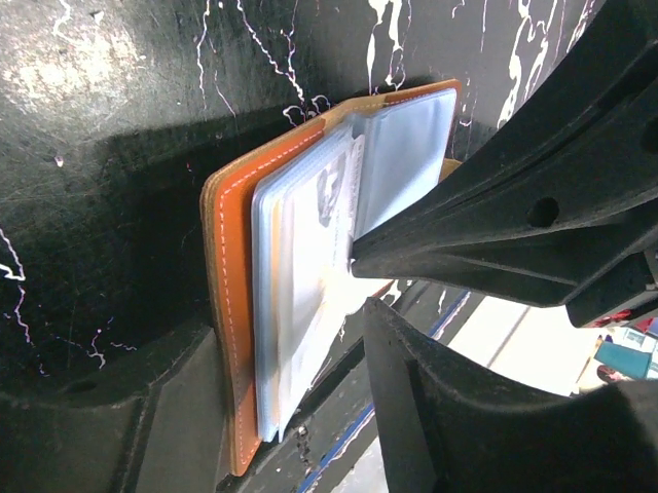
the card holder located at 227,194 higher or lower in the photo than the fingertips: higher
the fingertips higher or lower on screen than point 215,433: higher
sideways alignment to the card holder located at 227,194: left by 1.4 cm
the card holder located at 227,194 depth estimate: 9.5 cm
